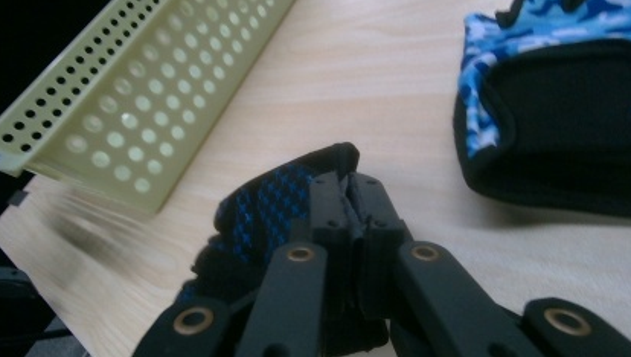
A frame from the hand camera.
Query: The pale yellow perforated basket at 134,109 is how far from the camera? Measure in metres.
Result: around 0.211 m
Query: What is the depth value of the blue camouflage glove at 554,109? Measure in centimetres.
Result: around 11.9 cm
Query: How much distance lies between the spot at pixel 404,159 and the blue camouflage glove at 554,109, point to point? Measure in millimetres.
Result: around 60 mm
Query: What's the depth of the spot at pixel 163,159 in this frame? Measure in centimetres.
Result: around 23.2 cm
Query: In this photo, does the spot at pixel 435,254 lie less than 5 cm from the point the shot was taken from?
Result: nope
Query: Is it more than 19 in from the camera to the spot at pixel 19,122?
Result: nope
